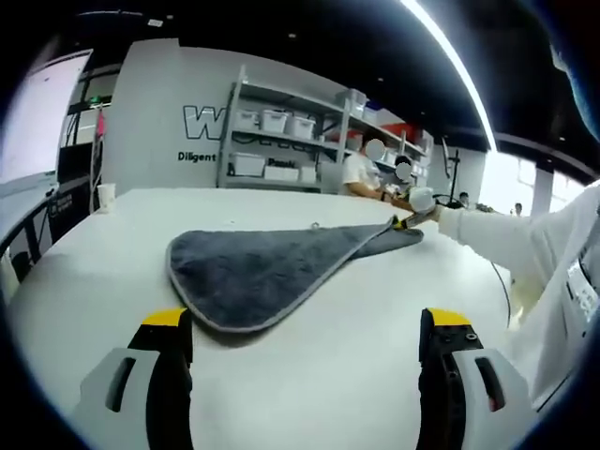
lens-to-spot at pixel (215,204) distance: 0.65 metres
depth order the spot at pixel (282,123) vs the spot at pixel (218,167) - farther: the spot at pixel (218,167)
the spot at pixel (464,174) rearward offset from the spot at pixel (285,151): 1.50 metres
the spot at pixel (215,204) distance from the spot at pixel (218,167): 2.08 metres
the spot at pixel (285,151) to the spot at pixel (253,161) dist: 0.74 metres
